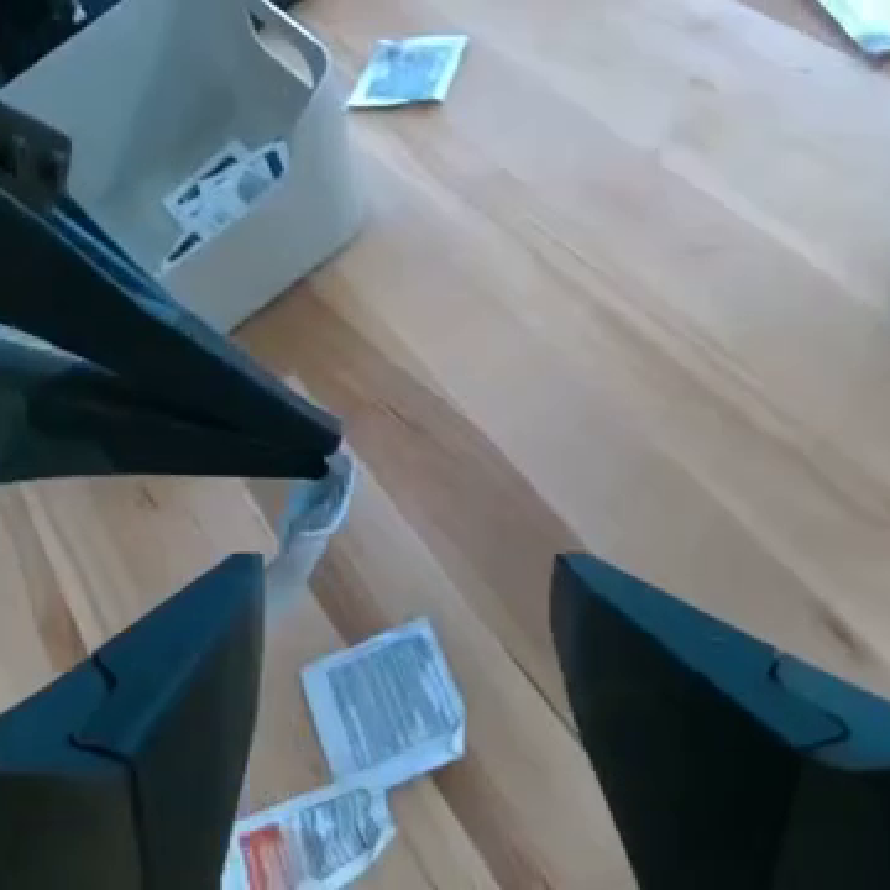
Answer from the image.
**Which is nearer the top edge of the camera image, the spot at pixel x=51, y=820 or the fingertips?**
The fingertips

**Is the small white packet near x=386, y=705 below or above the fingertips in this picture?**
Below

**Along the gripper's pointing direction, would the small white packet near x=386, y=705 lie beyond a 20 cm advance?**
No

